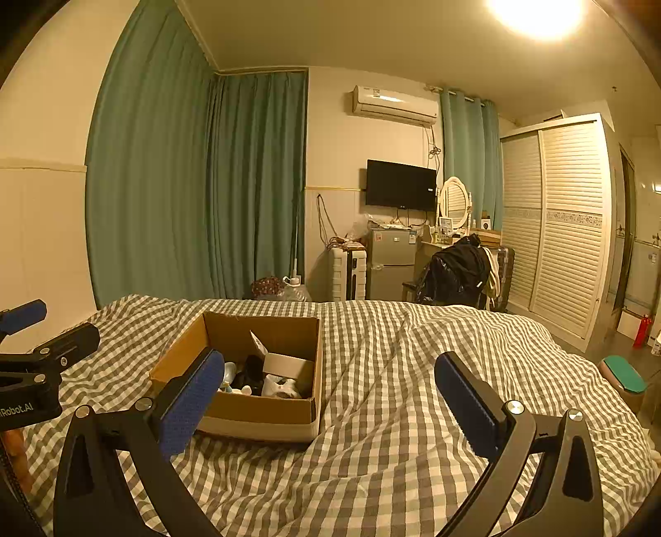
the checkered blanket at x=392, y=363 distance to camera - 1.3 feet
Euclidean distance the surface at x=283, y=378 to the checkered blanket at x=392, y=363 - 0.6 feet
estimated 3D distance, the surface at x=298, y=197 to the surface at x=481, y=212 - 6.5 feet
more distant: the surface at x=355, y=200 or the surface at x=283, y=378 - the surface at x=355, y=200
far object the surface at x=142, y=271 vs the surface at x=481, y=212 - the surface at x=481, y=212
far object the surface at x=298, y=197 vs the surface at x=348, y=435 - the surface at x=298, y=197
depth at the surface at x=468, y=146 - 7.3 feet
